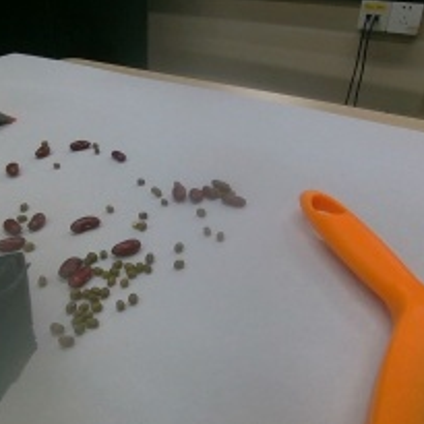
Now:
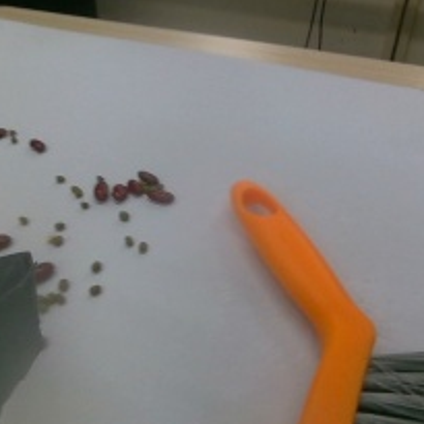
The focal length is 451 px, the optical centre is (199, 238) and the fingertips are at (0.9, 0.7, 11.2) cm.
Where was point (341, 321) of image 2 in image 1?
[412, 299]
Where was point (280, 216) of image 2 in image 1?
[347, 215]
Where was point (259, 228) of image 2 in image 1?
[328, 224]
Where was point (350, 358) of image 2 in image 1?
[423, 332]
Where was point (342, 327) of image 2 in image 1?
[413, 303]
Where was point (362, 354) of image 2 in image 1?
out of view
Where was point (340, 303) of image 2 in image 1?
[410, 284]
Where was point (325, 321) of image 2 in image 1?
[397, 298]
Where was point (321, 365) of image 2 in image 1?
[394, 337]
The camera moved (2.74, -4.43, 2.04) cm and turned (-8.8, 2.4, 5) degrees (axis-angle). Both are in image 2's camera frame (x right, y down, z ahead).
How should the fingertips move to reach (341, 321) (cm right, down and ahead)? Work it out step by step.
In image 1: (412, 299)
Lens distortion: small
Without the rotation = (412, 299) rotated by (8.8, -2.4, -5) degrees = (390, 211)
Shift in y = 211 - 321 = -110 px
Pixels from centre = 211 - 238 = -27 px
Depth = (focal length · move down - pixels from centre · move ahead) / shift = (451 · (-4.43) - (-27) · 2.04) / (-110) = (-1997.93 - (-55.08)) / (-110) = -1942.85 / (-110) = 17.7 cm
Right of the camera = (x - centre x) · depth / focal length = (341 - 199) · 17.7 / 451 = 5.6 cm
Down from the camera = (y - centre y) · depth / focal length = (321 - 238) · 17.7 / 451 = 3.3 cm
From the fingertips = (right, down, depth) - fingertips = (5.6, 3.3, 17.7) - (0.9, 0.7, 11.2) = (4.7, 2.6, 6.5) cm
Between the fingers? no
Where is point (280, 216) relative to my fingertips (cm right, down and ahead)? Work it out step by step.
In image 1: (347, 215)
Lens distortion: small
Without the rotation = (347, 215) rotated by (8.8, -2.4, -5) degrees = (324, 133)
Shift in y = 133 - 216 = -83 px
Pixels from centre = 133 - 238 = -105 px
Depth = (focal length · move down - pixels from centre · move ahead) / shift = (451 · (-4.43) - (-105) · 2.04) / (-83) = (-1997.93 - (-214.2)) / (-83) = -1783.73 / (-83) = 21.5 cm
Right of the camera = (x - centre x) · depth / focal length = (280 - 199) · 21.5 / 451 = 3.9 cm
Down from the camera = (y - centre y) · depth / focal length = (216 - 238) · 21.5 / 451 = -1.0 cm
From the fingertips = (right, down, depth) - fingertips = (3.9, -1.0, 21.5) - (0.9, 0.7, 11.2) = (3.0, -1.7, 10.3) cm
Between the fingers? no
